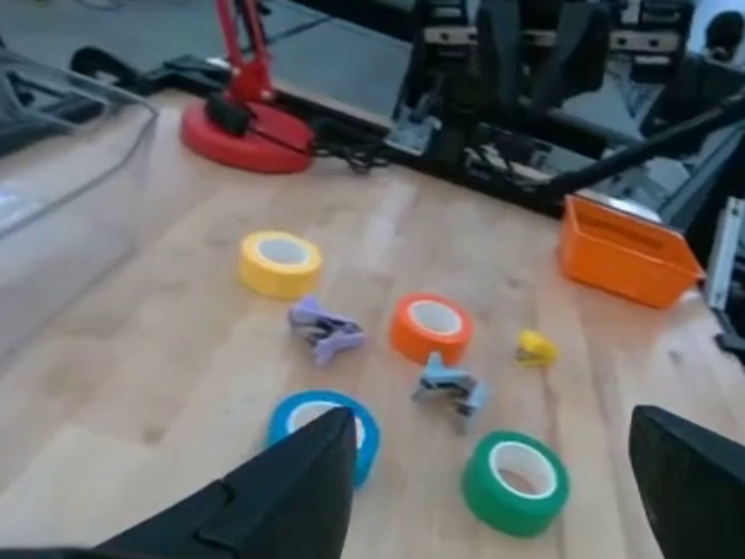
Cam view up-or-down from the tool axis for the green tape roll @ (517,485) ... Down
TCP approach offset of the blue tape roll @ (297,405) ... 19.9 centimetres
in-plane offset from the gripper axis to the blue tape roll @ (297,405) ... Left: 9.2 centimetres and down: 10.1 centimetres
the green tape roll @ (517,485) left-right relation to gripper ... Right
